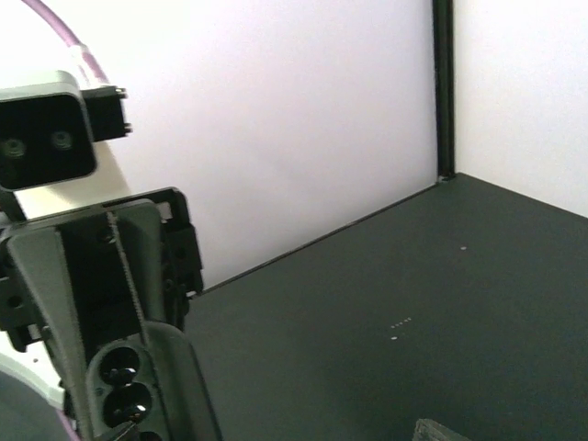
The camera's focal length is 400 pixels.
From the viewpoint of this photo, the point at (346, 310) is 60.6 centimetres away.
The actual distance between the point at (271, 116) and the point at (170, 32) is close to 21.8 centimetres.
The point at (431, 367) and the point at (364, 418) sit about 10.7 centimetres from each other.
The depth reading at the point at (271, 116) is 72.2 centimetres.
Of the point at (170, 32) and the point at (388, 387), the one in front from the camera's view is the point at (388, 387).
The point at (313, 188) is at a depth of 82.3 centimetres.
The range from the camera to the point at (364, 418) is 45.6 centimetres.
